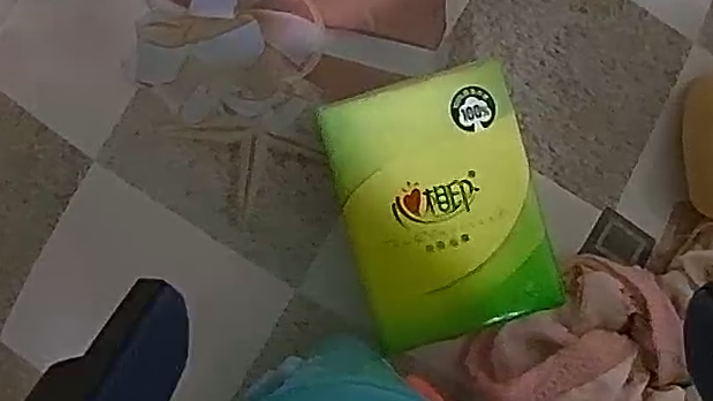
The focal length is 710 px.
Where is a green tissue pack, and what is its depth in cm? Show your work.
Position in the image: (431, 167)
Opposite edges: (405, 81), (475, 329)
Apparent size = sqrt((475 - 405)^2 + (329 - 81)^2) = 258 px
True size ≈ 6.1 cm
Distance from the camera = focal length * true size / apparent size = 710 * 6.1 / 258 = 16.8 cm
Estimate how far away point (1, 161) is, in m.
0.173
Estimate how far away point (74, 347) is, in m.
0.168
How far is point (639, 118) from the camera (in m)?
0.200
